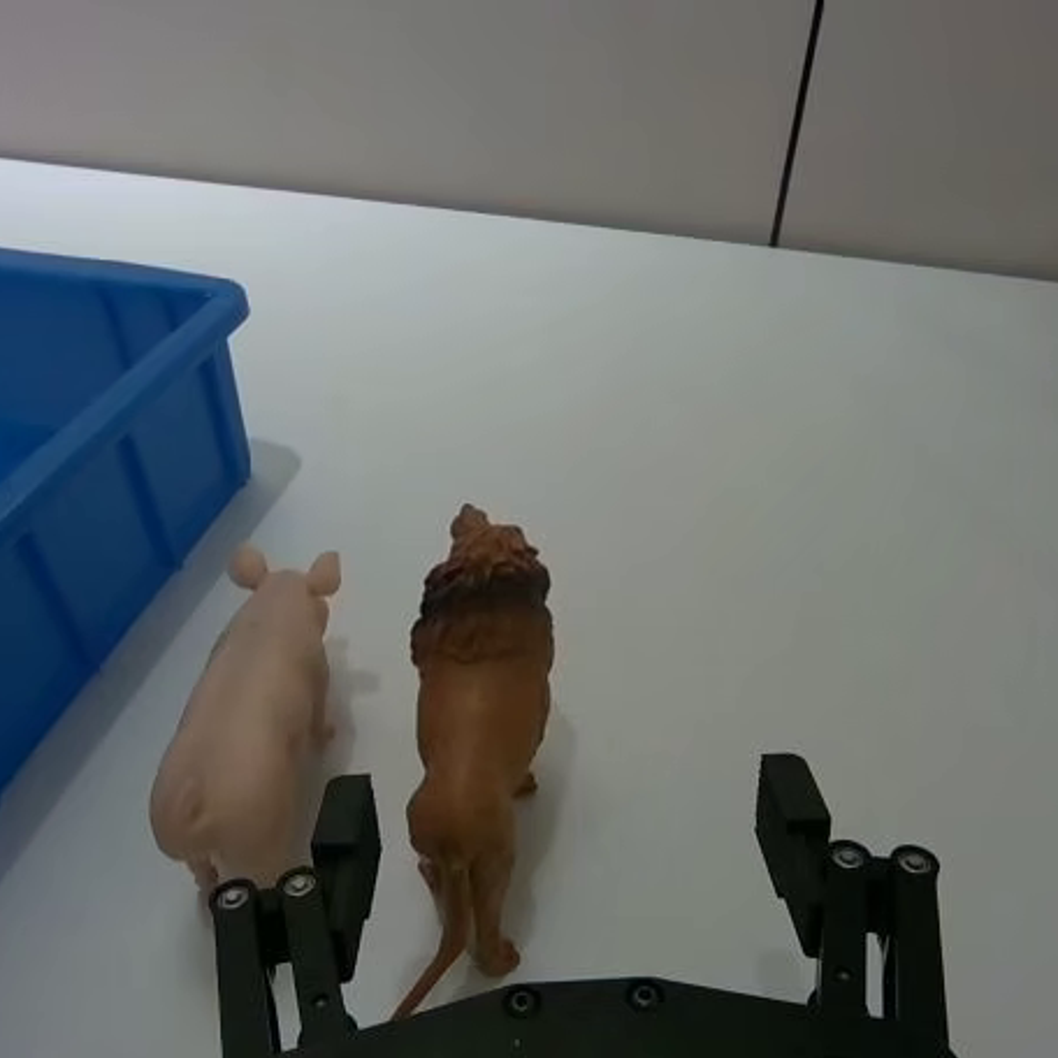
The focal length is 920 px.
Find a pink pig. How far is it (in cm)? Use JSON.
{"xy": [223, 806], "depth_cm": 19.9}
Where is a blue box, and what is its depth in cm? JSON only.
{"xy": [38, 527], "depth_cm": 23.6}
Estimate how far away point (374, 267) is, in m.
0.488
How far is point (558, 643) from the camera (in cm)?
29.6
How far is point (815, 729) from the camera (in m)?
0.271
